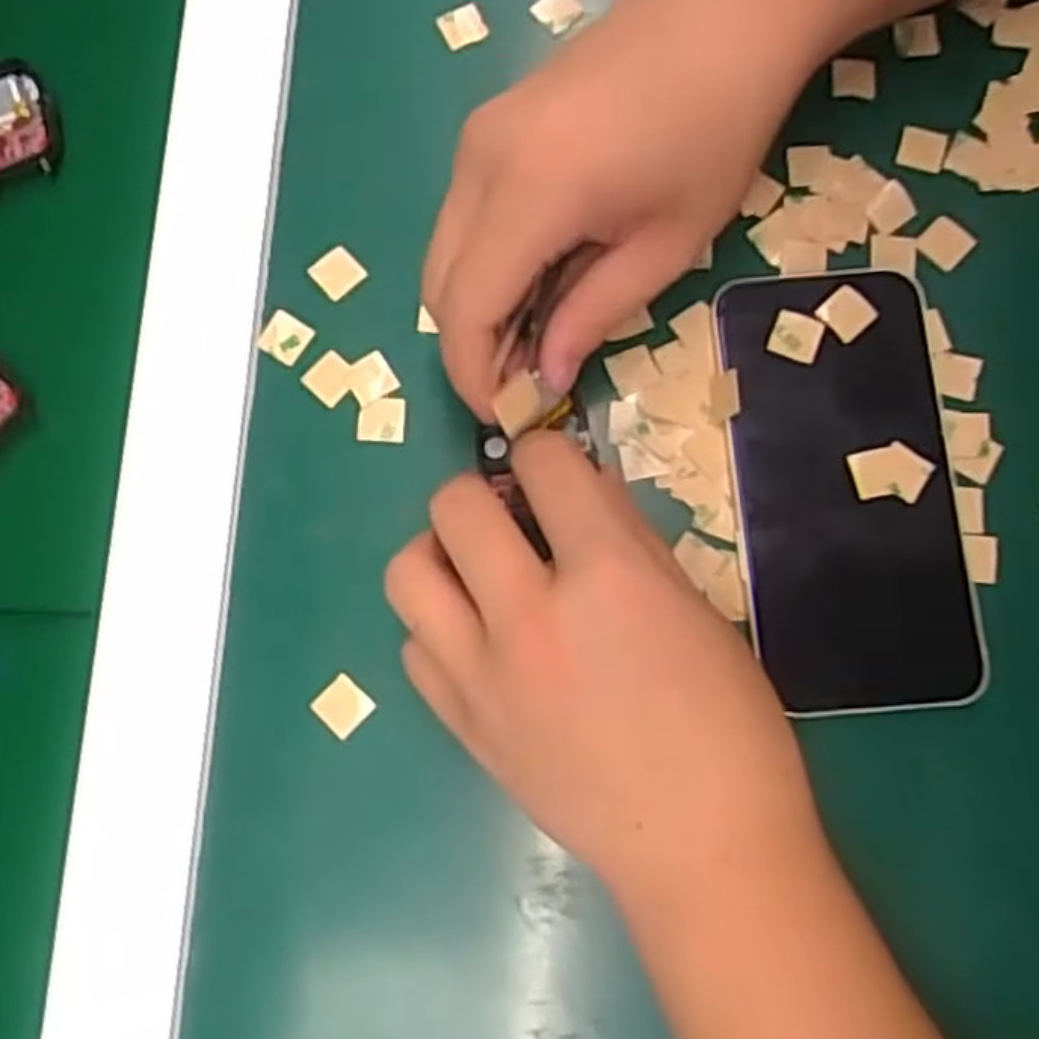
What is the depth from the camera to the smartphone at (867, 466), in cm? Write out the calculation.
Edges: (821, 274), (875, 713)
Actual span across the line of sight ≈ 14.5 cm
Apparent span = √((875 − 821)² + (713 − 274)²) = 442 px
Focal length ≈ 1000 px
Depth = focal length × actual span ÷ apparent span = 1000 × 14.5 ÷ 442 = 32.8 cm
